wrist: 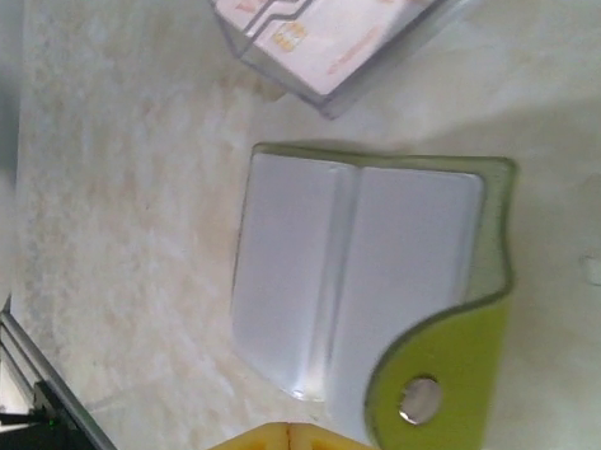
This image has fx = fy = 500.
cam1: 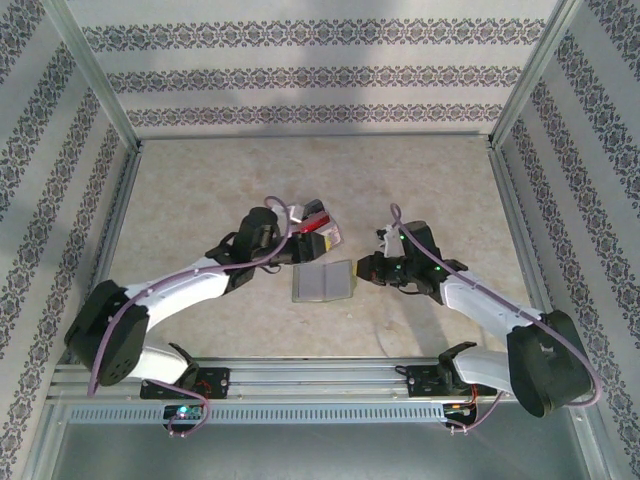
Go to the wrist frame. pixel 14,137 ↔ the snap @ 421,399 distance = 27.6 inches
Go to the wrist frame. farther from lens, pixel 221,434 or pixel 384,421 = pixel 221,434
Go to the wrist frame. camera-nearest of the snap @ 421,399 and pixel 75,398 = the snap @ 421,399
